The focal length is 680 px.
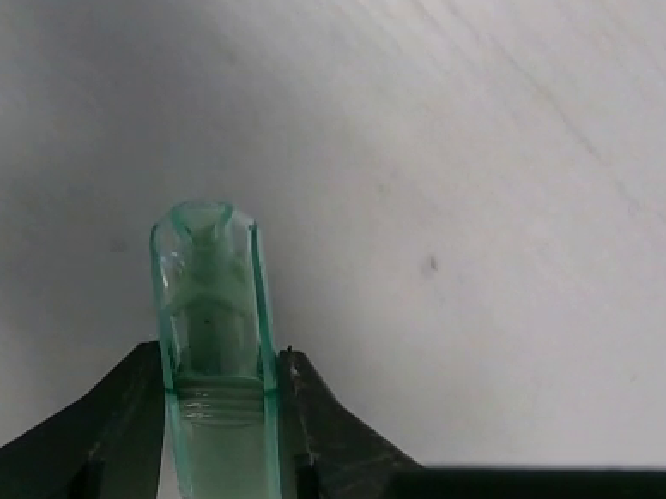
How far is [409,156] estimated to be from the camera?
14.0 centimetres

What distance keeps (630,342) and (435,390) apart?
0.168ft

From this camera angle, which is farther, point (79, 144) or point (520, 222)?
point (520, 222)

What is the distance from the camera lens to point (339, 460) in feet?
0.275

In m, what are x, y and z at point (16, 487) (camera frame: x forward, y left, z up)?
(0.068, 0.034, -0.026)

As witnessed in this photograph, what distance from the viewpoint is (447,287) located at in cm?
16.0

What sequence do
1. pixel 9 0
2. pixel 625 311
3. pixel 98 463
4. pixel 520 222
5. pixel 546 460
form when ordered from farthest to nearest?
pixel 546 460 > pixel 625 311 > pixel 520 222 > pixel 9 0 > pixel 98 463

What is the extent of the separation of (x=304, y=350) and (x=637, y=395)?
0.097 m

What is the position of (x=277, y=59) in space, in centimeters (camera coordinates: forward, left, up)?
(12.4, 1.0, 3.5)

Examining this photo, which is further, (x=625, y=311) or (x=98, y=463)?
(x=625, y=311)

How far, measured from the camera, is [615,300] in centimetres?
17.3

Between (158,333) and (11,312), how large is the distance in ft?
0.108

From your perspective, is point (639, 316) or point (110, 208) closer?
point (110, 208)

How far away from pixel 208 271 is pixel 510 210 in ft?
0.220

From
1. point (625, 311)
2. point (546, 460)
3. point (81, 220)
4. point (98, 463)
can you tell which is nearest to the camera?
point (98, 463)

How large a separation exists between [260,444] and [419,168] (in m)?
0.069

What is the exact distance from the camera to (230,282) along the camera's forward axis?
13.5cm

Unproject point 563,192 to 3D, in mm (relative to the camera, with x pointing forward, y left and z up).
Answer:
(153, -49, 12)

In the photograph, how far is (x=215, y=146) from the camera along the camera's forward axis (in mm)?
130

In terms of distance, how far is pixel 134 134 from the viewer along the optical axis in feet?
0.411

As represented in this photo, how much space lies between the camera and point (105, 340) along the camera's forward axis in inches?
5.80

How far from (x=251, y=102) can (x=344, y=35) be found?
0.021 meters

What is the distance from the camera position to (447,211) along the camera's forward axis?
0.149m
